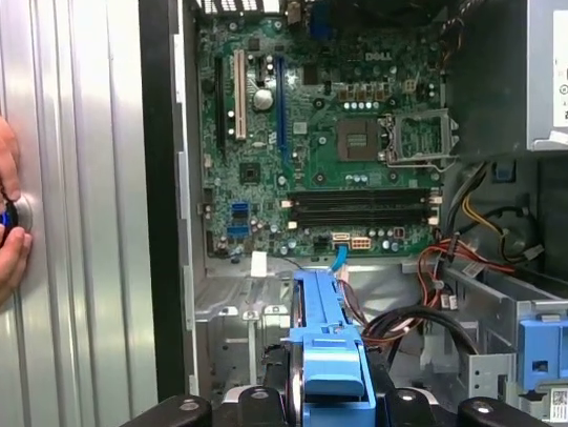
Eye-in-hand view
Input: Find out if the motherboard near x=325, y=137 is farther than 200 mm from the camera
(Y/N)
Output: Y
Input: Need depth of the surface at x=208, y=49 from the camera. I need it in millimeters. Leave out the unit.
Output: 415
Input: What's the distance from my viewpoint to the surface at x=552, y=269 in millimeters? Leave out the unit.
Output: 404
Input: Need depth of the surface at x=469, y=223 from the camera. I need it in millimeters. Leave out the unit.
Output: 432
